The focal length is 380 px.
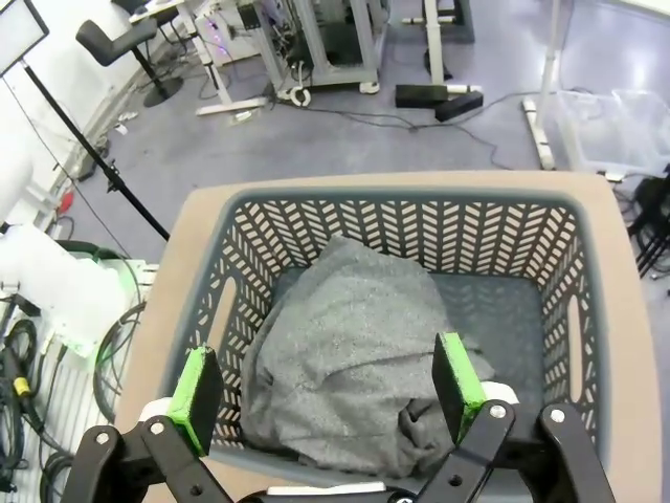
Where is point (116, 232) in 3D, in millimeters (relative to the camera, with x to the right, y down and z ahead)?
(-1228, -175, 1896)

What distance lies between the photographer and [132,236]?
1.841 meters

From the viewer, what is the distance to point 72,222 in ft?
6.817

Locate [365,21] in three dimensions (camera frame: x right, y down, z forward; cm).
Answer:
(14.3, -115.0, 156.2)

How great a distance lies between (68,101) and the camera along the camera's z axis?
2182 mm

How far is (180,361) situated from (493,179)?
393mm

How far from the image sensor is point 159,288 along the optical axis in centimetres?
46.2

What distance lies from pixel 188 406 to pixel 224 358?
23.4cm

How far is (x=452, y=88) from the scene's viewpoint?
5.803 feet

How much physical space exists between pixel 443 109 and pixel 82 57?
2681 mm

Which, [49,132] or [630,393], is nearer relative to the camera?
[630,393]

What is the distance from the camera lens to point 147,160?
214.0cm

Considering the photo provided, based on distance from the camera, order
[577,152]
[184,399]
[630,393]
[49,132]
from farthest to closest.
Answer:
[49,132] > [577,152] > [630,393] > [184,399]

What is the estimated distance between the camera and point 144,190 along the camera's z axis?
199.1 centimetres

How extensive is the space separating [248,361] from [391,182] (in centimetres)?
27.0

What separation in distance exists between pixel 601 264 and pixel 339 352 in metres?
0.299

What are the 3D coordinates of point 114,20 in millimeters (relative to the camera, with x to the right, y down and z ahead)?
(-1866, -2048, 2353)

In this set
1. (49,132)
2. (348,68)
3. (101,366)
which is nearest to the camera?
(101,366)

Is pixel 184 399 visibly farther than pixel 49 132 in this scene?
No

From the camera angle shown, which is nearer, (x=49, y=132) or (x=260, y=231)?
(x=260, y=231)

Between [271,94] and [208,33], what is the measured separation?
0.679 m

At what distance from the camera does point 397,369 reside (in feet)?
0.872

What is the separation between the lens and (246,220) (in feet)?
1.135
